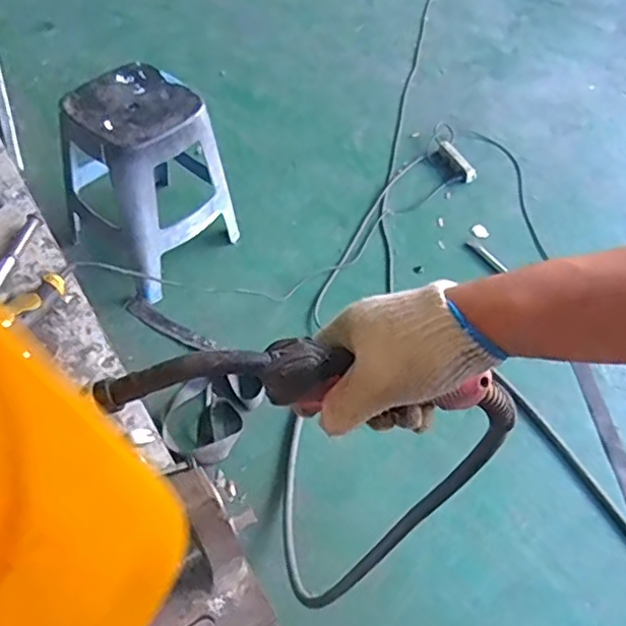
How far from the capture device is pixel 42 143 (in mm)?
2094

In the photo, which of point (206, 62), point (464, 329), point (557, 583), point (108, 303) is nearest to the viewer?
point (464, 329)

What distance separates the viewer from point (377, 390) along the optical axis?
404 mm

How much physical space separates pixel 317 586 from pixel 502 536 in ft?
1.43

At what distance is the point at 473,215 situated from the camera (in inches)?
79.66

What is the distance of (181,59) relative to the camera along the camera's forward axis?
91.10 inches

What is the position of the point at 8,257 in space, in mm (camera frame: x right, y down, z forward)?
(-537, -98, 1111)

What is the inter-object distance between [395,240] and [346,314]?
1518 millimetres

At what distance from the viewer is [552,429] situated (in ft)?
5.13

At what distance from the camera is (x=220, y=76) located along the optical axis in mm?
2349

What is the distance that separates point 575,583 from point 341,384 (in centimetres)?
121.6

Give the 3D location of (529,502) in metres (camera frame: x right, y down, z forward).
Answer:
(0.502, 0.439, 1.456)

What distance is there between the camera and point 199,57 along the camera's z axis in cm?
234.6

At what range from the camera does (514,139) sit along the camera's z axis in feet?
7.47

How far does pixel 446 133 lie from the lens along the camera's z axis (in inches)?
86.46

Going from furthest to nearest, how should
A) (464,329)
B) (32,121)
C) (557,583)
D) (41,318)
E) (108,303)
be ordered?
(32,121)
(108,303)
(557,583)
(41,318)
(464,329)

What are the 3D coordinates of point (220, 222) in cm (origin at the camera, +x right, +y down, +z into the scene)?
(-25.7, -25.2, 174.3)

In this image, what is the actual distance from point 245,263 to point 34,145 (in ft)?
2.85

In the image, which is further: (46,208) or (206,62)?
(206,62)

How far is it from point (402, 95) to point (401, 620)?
1813 millimetres

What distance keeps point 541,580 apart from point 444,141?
1.42m

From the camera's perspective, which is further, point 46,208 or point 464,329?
point 46,208

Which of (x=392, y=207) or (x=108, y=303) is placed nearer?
(x=108, y=303)
